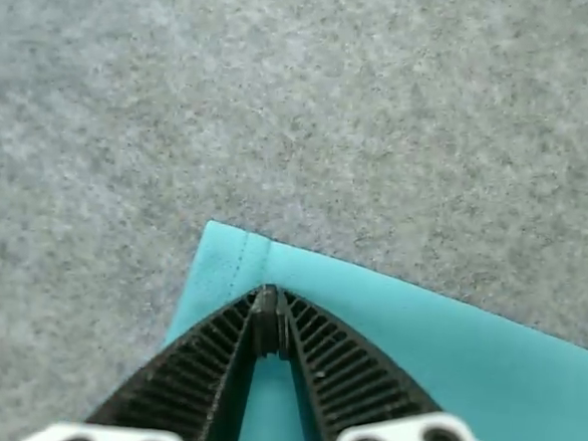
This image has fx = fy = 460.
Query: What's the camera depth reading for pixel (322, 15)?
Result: 159 mm
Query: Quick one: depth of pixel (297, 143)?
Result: 149 mm
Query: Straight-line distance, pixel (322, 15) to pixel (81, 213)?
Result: 103 mm
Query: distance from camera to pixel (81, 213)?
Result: 136 mm
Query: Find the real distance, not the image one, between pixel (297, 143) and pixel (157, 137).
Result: 44 mm
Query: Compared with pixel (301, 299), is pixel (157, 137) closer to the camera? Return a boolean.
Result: false
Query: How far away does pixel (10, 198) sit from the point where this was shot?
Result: 134 mm
